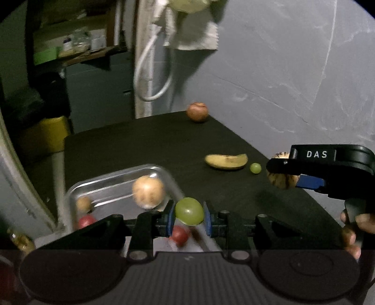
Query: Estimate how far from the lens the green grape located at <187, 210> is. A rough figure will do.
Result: It's 14 centimeters away.
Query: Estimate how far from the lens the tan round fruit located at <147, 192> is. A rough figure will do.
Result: It's 26 centimeters away.
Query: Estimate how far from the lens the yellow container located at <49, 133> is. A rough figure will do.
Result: It's 122 centimeters away.
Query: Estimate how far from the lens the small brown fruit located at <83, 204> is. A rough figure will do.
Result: It's 24 centimeters away.
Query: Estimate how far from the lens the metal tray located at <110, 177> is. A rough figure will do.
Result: It's 31 centimeters away.
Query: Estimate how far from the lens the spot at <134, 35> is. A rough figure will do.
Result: It's 61 centimeters away.
